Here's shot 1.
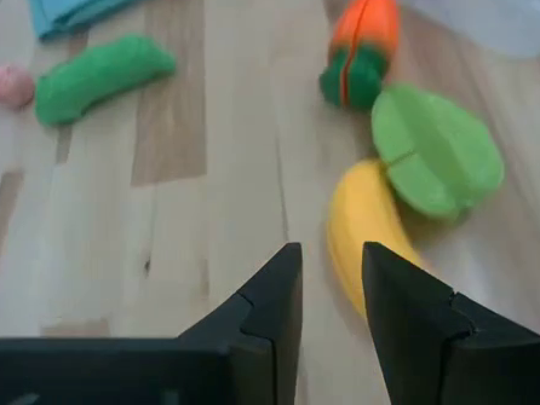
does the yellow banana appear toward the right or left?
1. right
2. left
1. right
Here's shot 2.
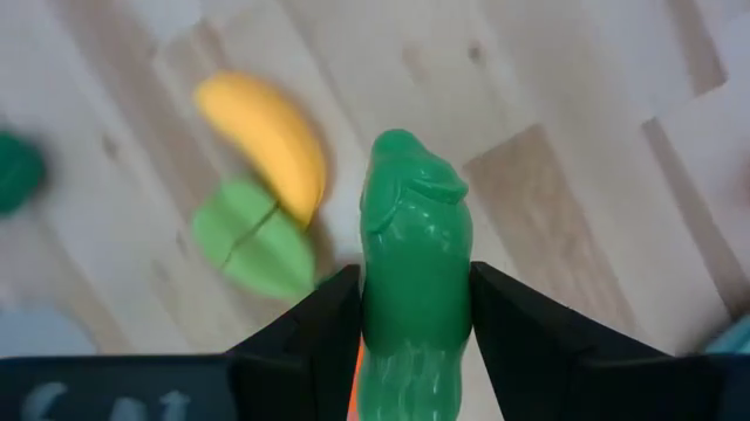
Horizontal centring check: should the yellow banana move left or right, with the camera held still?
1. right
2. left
1. right
